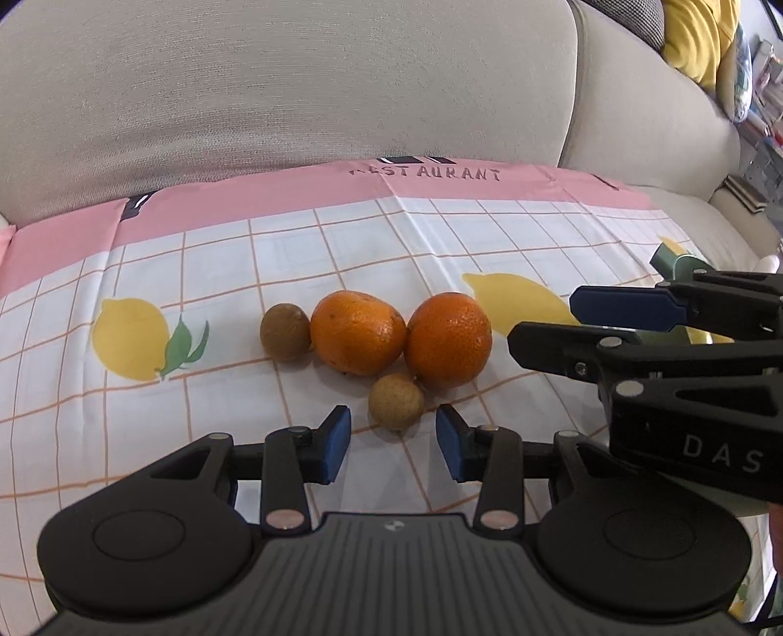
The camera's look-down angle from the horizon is 50 deg.
